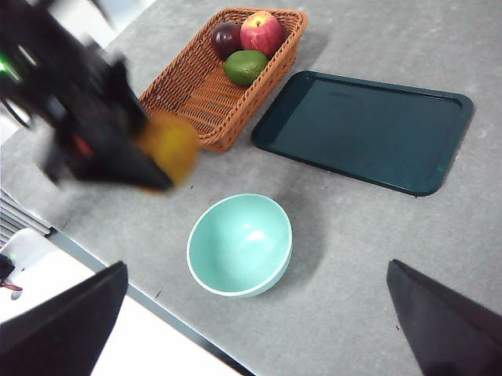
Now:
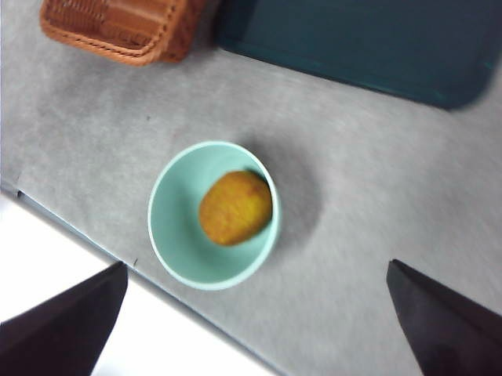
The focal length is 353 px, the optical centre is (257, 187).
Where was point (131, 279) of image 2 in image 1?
[149, 310]
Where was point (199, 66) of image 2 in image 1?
[238, 156]
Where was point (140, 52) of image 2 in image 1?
[204, 137]
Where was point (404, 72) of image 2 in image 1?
[383, 170]
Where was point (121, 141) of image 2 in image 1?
[166, 201]
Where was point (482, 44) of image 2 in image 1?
[434, 157]
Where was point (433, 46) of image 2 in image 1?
[402, 157]
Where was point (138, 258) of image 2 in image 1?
[161, 291]
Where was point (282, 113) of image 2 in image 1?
[296, 190]
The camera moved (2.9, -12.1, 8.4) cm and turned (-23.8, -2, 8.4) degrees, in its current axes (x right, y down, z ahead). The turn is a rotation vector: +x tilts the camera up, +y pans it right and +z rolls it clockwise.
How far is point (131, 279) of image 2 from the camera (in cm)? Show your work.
Match in image 1: (149, 310)
Lens distortion: small
Corrected for the turn = (149, 310) rotated by (23.8, 2, -8.4) degrees = (176, 171)
Disparity in y = 171 - 279 = -108 px
Pixels from centre = 171 - 187 = -16 px
Depth = (focal length · move down - pixels from centre · move ahead) / disparity = (353 · (-12.1) - (-16) · 8.4) / (-108) = (-4271.3 - (-134.4)) / (-108) = -4136.9 / (-108) = 38.3 cm
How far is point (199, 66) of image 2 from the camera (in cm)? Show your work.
Match in image 1: (238, 156)
Lens distortion: small
Corrected for the turn = (238, 156) rotated by (23.8, 2, -8.4) degrees = (232, -4)
Disparity in y = -4 - 66 = -70 px
Pixels from centre = -4 - 187 = -191 px
Depth = (focal length · move down - pixels from centre · move ahead) / disparity = (353 · (-12.1) - (-191) · 8.4) / (-70) = (-4271.3 - (-1604.4)) / (-70) = -2666.9 / (-70) = 38.1 cm
